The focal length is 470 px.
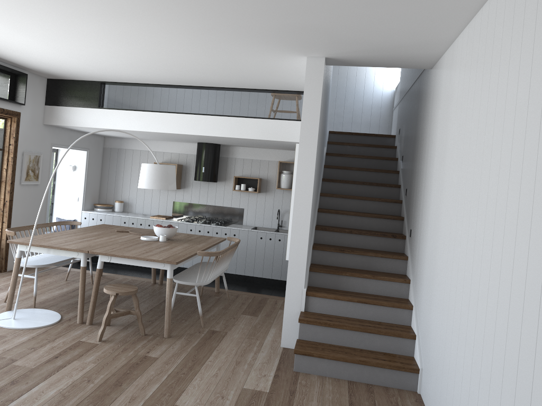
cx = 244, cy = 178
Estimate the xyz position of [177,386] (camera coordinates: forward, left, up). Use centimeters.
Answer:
(354, 50, -158)

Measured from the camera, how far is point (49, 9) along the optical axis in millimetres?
3805

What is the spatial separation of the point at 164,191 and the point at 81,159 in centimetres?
158

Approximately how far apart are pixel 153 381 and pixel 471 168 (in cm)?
274

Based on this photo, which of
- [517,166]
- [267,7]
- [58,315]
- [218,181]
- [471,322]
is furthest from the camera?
[218,181]

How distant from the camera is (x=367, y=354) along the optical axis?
4.03m

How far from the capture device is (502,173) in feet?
7.73

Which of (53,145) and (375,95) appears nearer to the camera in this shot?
(53,145)

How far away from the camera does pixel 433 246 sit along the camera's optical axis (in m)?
3.79

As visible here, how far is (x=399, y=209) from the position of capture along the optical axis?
5.70 m

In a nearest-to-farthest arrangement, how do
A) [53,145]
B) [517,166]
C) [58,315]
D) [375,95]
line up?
[517,166] → [58,315] → [53,145] → [375,95]

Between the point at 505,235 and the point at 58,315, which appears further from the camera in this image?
the point at 58,315

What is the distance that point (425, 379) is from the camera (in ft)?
11.9

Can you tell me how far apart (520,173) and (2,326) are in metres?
4.47

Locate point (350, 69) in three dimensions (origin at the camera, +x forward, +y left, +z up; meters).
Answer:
(8.06, -1.83, 1.87)

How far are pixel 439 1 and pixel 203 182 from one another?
605cm

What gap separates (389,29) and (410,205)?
2241 mm

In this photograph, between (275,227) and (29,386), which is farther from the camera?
(275,227)

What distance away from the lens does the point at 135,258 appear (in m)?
4.59

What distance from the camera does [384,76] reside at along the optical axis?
7.95 metres

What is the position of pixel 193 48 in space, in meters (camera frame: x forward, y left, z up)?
(4.61, 0.50, 1.28)

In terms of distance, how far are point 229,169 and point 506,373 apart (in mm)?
6628

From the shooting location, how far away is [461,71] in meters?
3.38
